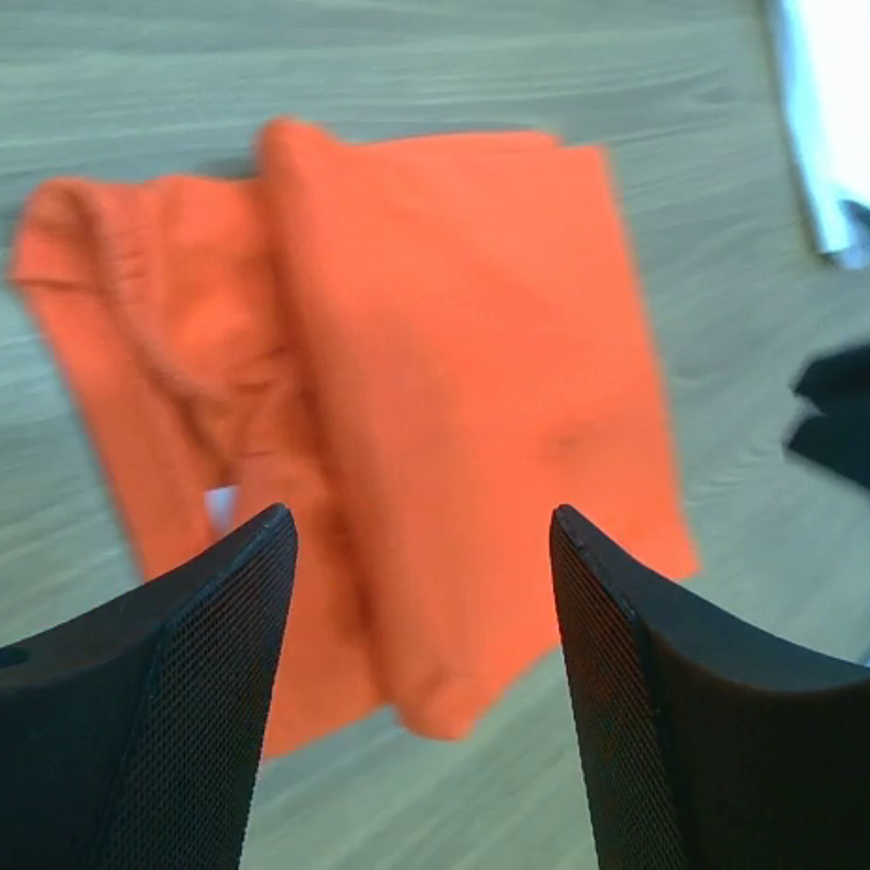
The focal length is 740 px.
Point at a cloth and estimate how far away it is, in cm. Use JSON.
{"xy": [389, 336], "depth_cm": 26.5}
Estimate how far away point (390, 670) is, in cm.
25.6
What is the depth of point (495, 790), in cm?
31.9
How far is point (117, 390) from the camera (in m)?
0.23
